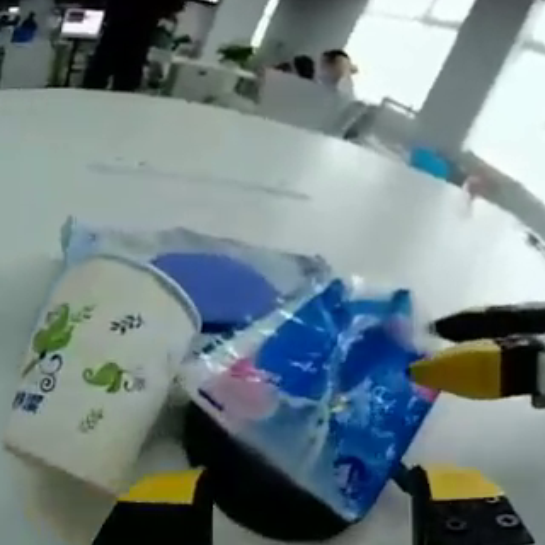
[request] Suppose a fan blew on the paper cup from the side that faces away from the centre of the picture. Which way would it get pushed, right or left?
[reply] right
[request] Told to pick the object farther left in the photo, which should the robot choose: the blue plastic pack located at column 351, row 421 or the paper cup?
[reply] the paper cup
